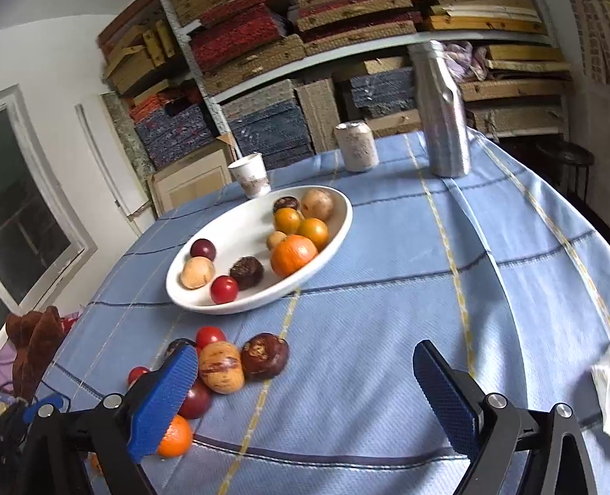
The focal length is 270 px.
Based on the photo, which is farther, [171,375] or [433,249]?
[433,249]

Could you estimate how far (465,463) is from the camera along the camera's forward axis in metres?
0.10

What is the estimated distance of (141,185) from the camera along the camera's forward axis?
1513 mm

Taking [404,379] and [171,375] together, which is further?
[404,379]

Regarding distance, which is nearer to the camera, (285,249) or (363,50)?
(285,249)

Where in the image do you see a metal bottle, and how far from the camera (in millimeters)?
[442,111], 318 millimeters

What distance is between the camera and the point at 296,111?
4.157 ft

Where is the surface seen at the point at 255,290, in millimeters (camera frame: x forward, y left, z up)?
(293, 54, -46)

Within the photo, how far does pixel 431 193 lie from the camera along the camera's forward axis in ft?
1.14

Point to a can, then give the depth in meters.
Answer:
(356, 147), 0.459 meters

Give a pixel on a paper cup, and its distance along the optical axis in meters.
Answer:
(251, 180), 0.546 meters

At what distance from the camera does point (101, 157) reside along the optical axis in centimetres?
122.0

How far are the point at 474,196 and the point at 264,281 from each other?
29.0cm

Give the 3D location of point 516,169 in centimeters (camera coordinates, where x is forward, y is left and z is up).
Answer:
(30.6, -31.1, 12.3)

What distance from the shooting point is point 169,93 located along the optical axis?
4.707 ft

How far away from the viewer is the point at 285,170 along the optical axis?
0.63 meters

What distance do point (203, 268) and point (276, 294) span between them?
13.1cm

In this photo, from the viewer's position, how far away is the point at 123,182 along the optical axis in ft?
4.54

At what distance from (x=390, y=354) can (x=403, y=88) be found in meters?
1.29

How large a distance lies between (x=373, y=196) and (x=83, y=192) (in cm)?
152.4
